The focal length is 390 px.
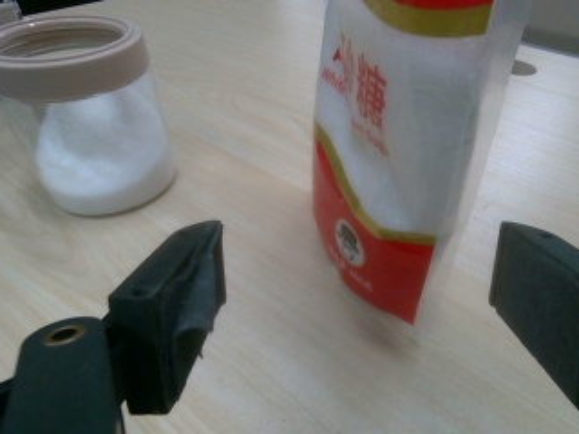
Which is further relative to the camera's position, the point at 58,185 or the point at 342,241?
the point at 58,185

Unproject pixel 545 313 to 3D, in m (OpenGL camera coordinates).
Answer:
(0.053, -0.020, -0.077)

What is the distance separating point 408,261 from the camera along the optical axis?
149 millimetres

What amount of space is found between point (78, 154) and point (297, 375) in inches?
6.37

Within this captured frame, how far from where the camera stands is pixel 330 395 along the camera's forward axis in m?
0.16

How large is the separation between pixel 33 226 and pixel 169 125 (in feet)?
0.42

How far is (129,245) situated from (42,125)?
0.07 meters

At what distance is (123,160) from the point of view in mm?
231

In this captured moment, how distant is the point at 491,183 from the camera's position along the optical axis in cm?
26.0

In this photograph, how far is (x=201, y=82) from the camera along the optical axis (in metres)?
0.39

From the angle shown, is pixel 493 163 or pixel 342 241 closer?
pixel 342 241

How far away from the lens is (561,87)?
0.36 metres

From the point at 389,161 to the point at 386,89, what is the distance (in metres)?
0.03

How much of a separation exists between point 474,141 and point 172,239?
8.6cm

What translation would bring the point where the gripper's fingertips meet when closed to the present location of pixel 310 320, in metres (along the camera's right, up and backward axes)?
(-0.008, -0.044, -0.078)

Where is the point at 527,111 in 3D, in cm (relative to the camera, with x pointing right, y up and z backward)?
(21.1, 9.4, -33.1)

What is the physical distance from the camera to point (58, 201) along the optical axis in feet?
0.81

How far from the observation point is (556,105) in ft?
1.10

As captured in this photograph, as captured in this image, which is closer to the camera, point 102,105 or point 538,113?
point 102,105

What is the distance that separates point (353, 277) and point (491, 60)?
11.5cm

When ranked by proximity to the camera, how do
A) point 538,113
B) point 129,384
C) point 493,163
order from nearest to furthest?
1. point 129,384
2. point 493,163
3. point 538,113

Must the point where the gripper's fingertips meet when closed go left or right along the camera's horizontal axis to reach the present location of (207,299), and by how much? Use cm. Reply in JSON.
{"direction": "left", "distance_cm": 3.6}

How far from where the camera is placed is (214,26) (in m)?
0.51

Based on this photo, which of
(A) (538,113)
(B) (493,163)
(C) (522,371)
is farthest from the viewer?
(A) (538,113)

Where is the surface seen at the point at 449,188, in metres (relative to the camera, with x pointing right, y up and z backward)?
(0.051, 0.009, -0.120)

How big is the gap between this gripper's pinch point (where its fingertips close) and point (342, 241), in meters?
0.07

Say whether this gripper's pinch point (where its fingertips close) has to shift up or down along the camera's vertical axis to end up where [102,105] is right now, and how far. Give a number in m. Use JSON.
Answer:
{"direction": "up", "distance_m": 0.063}
